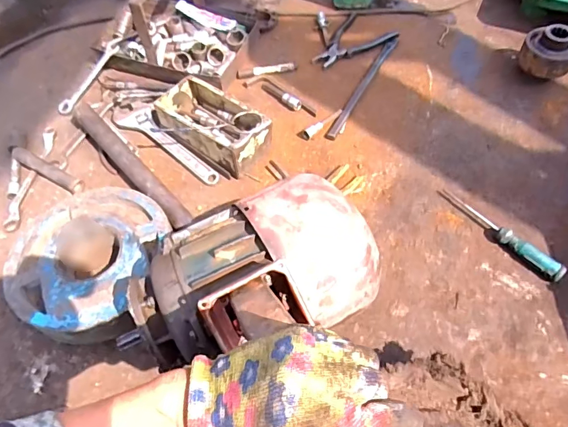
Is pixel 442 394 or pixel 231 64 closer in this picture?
pixel 442 394

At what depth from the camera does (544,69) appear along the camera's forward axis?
0.863m

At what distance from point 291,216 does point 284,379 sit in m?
0.292

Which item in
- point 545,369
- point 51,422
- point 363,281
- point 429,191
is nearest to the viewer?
point 51,422

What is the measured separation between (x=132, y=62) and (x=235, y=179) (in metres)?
0.378

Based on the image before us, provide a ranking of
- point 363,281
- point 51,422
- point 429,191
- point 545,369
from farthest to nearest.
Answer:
point 429,191 → point 545,369 → point 363,281 → point 51,422

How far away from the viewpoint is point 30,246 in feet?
2.264

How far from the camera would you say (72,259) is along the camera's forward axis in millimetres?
708

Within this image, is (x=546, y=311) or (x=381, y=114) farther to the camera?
(x=381, y=114)

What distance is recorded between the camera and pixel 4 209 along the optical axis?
78.7cm

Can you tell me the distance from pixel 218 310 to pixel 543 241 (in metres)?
0.542

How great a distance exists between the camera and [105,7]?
109.0 cm

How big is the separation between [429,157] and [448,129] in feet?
0.276

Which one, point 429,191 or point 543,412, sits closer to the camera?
point 543,412

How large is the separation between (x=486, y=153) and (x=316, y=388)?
71.0 centimetres

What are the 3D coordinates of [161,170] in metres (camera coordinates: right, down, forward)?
(-0.230, -0.081, 0.830)

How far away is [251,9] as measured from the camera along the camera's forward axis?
1067 mm

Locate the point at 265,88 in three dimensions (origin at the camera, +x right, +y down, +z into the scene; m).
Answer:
(-0.038, -0.262, 0.923)

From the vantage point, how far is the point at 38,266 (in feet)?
2.142

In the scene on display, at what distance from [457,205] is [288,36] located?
0.560 m

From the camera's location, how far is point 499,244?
69.2 centimetres

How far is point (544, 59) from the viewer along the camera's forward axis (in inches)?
33.59

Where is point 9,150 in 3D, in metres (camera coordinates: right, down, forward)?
(-0.507, -0.117, 0.823)
